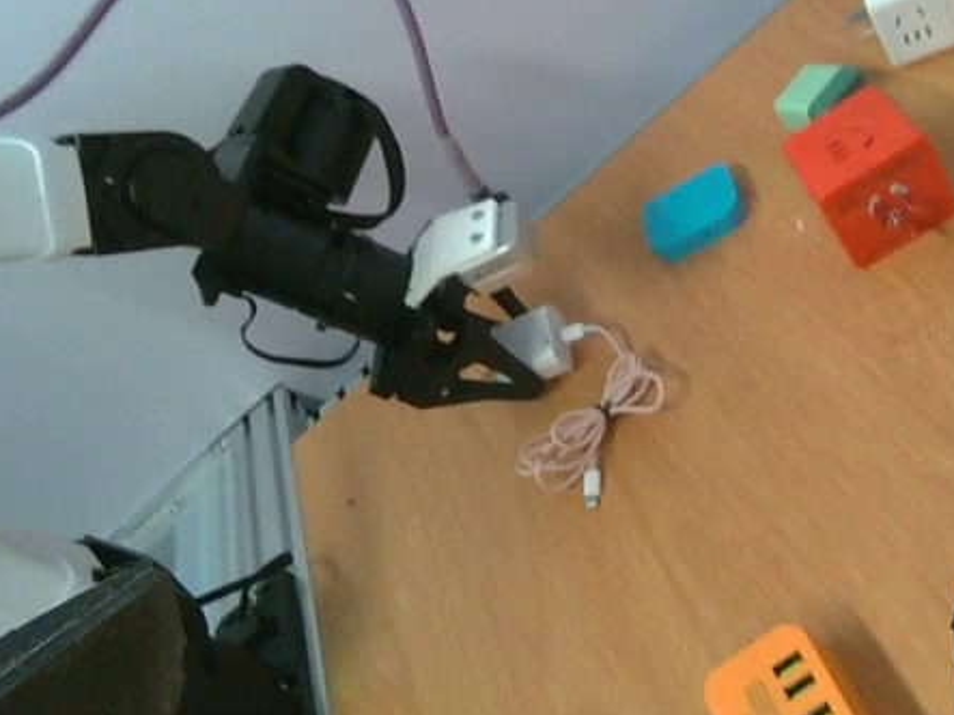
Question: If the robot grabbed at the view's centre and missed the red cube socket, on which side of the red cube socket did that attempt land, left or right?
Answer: left

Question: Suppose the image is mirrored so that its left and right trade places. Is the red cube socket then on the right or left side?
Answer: left

